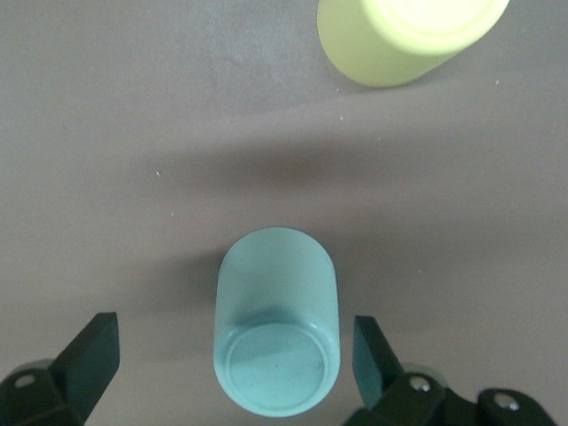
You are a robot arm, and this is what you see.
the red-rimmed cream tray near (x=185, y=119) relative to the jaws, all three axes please I can't find the red-rimmed cream tray in this picture.
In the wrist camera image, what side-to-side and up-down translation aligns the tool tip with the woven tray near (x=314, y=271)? The camera can't see the woven tray from here.
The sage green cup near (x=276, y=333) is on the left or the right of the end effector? The sage green cup near (x=276, y=333)? right.
